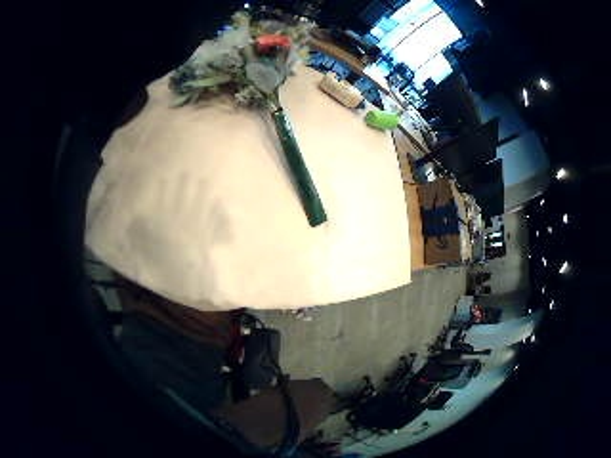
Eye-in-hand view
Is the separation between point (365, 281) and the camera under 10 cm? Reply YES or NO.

NO

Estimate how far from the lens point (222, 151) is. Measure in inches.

9.6 in from the camera.

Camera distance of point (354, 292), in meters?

Approximately 0.305 m.

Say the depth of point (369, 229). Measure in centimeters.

Depth: 35.7 cm.

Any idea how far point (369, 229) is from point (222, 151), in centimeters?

Best guess: 37.4 cm.

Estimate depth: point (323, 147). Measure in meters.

About 0.349 m.

